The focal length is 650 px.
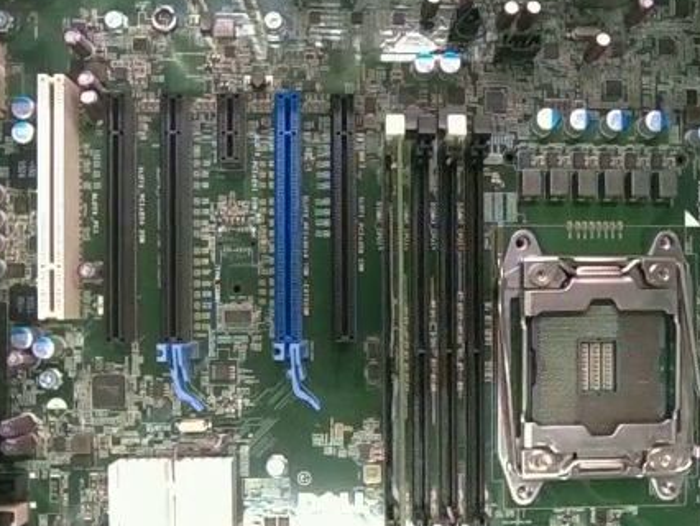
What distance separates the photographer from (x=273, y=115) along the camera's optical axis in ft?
0.813

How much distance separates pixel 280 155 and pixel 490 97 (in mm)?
83

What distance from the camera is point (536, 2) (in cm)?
24.2

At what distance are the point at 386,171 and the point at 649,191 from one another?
3.98 inches

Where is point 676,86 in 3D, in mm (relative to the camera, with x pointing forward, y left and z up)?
(251, -127, 69)

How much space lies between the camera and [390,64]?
25.2 cm

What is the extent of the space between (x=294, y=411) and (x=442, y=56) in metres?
0.143

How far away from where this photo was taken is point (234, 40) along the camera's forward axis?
0.252m

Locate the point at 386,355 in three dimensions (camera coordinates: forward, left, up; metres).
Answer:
(0.242, -0.014, -0.035)

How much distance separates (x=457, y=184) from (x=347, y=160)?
0.139 feet

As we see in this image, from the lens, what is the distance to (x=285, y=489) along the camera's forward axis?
0.239 m

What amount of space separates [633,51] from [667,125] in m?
0.032

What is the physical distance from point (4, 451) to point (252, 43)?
17.4cm

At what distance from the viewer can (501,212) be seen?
24.7cm

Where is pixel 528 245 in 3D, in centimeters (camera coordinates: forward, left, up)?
(24.5, -6.8, 0.6)

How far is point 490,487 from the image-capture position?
0.239m

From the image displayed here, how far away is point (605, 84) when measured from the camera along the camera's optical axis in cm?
25.1

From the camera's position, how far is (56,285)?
230mm
